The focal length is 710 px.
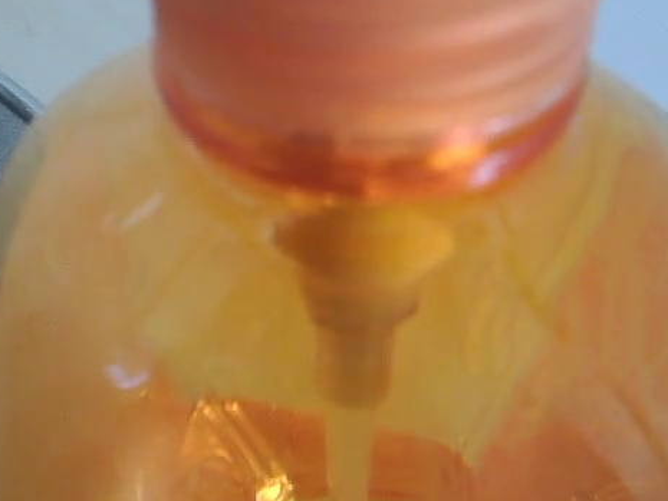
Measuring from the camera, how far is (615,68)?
1.139ft

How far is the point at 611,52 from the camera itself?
34.4 centimetres

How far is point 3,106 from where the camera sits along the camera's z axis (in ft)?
0.729

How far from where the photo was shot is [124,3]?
1.263 ft

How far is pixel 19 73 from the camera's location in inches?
12.64

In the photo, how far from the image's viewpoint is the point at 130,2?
388 mm

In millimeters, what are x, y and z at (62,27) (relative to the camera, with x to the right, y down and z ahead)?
(-133, -110, 352)

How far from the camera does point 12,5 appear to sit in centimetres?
34.4

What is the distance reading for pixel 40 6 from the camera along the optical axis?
1.159 feet
